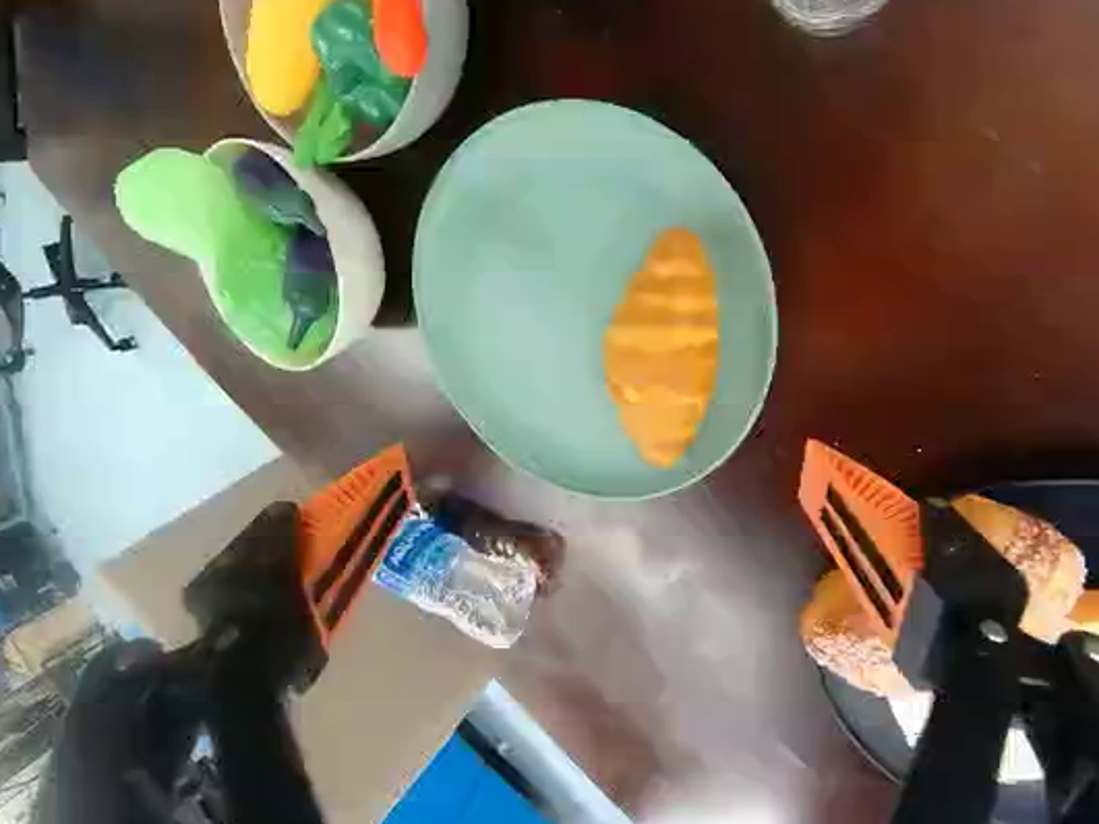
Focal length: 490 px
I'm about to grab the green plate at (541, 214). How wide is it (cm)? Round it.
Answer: Roughly 25 cm.
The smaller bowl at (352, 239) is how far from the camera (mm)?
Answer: Roughly 335 mm.
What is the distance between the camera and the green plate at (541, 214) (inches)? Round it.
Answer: Roughly 12 in.
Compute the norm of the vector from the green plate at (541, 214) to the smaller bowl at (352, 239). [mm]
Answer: Roughly 133 mm.
